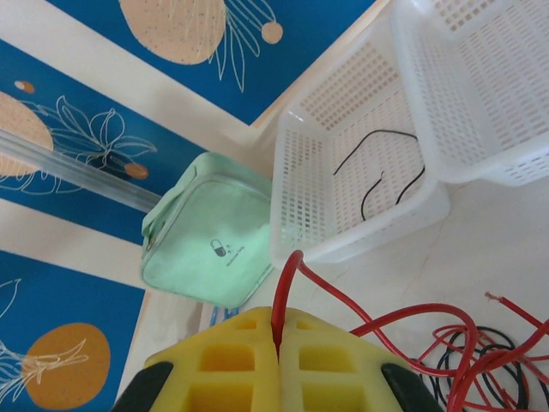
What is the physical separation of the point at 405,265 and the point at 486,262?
0.316 ft

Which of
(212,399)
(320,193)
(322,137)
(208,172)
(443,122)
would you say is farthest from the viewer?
(322,137)

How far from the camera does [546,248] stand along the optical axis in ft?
1.021

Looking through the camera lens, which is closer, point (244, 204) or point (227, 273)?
point (244, 204)

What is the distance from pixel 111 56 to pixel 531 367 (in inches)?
28.30

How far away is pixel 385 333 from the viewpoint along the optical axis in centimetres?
41.1

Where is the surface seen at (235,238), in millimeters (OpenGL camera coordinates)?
(-65, -56, -586)

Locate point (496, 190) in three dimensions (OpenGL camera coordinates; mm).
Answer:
(247, 18, -370)

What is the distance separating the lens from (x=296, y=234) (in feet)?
1.703

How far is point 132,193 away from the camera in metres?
0.904

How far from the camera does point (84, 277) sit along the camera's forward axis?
766 millimetres

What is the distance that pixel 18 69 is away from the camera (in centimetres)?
62.7

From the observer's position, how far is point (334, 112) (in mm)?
634

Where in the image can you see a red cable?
(281,292)

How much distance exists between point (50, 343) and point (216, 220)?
45.4 cm

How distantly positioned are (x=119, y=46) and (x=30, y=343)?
0.590 meters

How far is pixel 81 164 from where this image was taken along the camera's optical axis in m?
0.834

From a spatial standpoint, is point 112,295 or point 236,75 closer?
point 236,75
